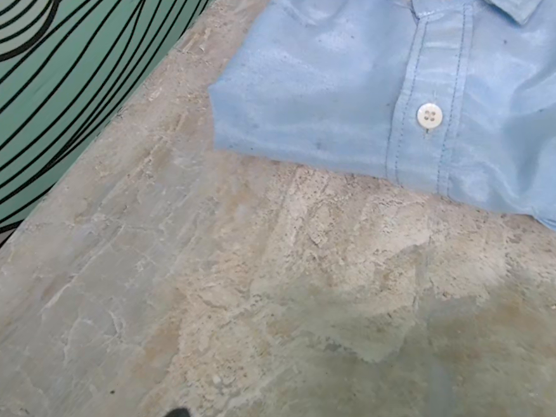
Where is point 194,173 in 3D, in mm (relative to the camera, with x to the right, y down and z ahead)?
(-40, -18, 248)

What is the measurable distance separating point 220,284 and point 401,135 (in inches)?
3.99

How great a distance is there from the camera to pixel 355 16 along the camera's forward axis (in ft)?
0.75

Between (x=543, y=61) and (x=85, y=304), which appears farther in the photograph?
(x=85, y=304)

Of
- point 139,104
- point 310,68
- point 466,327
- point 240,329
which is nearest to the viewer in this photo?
point 466,327

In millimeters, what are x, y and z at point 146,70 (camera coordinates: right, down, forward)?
(-95, -101, 367)

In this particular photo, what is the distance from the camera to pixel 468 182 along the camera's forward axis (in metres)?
0.17

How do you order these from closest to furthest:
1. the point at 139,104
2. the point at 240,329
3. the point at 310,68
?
1. the point at 240,329
2. the point at 310,68
3. the point at 139,104

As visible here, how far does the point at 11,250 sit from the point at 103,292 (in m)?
0.06

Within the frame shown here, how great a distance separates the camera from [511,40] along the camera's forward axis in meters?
0.18

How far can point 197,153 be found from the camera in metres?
0.26

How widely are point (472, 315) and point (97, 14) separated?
0.30 m

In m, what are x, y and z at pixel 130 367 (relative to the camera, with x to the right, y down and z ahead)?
(-0.054, 0.058, 0.199)

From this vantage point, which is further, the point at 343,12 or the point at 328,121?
the point at 343,12

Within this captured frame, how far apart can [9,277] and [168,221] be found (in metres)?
0.07

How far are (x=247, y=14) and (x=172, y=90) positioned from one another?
8.0cm

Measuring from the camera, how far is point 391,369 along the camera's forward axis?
16.3cm

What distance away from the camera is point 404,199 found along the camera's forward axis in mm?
202

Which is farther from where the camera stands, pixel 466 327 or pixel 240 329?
pixel 240 329

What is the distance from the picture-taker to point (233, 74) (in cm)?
22.6

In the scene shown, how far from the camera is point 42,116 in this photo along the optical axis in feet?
1.03

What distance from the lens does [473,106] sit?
0.18 metres

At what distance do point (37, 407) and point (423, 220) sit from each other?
0.17 m
